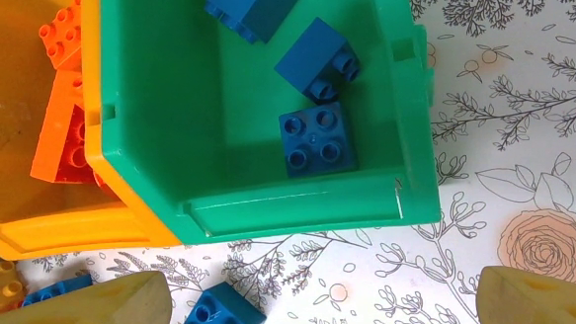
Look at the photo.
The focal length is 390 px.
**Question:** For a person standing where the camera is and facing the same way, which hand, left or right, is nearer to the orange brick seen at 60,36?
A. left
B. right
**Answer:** A.

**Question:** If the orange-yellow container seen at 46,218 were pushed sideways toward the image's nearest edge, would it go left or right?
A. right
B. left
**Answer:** B.

